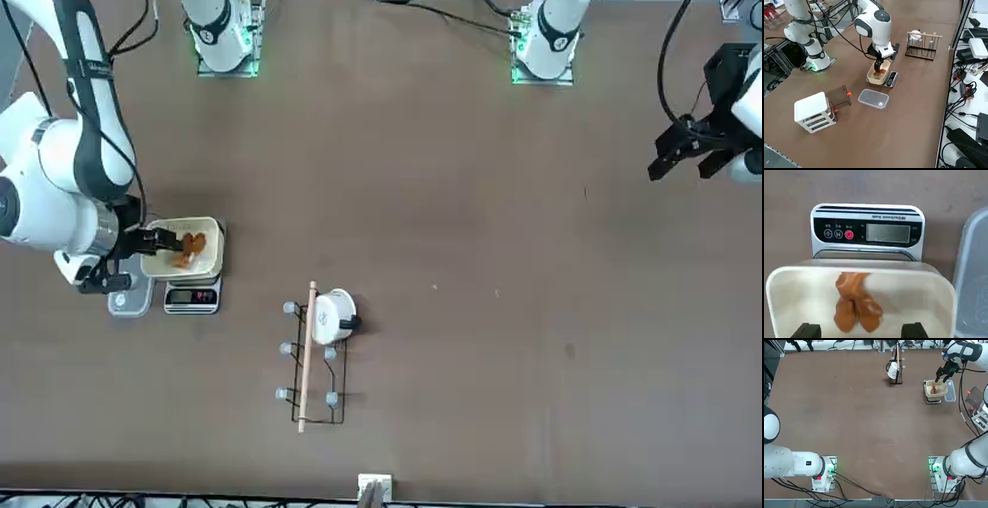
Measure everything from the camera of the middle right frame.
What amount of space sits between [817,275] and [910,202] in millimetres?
156

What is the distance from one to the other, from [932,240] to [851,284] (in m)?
0.120

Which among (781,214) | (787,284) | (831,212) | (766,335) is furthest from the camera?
(766,335)

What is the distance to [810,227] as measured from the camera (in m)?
0.275

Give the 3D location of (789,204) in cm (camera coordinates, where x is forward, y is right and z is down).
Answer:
(27.2, -12.1, -6.9)

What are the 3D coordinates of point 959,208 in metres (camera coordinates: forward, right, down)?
(0.241, 0.103, -0.056)

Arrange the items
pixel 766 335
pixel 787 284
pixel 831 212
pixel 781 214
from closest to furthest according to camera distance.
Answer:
pixel 787 284
pixel 831 212
pixel 781 214
pixel 766 335

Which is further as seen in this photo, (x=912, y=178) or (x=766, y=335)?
(x=766, y=335)

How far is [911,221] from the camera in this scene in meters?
0.238

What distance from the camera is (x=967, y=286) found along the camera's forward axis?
0.263 meters

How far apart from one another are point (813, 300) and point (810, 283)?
0.088ft

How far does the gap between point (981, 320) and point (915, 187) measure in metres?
0.209

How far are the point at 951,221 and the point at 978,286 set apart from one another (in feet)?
0.319

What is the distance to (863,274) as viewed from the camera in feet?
0.750

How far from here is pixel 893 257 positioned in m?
0.251

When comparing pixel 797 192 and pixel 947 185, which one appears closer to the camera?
pixel 947 185

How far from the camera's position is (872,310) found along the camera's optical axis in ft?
0.799

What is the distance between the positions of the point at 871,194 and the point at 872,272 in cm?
11.9

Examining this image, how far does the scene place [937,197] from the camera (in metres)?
0.242

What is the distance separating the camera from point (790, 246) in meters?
0.288

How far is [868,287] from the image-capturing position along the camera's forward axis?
0.247 meters

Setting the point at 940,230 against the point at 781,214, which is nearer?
the point at 940,230

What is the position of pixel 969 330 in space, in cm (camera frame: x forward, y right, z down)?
(28.0, 14.0, 11.4)
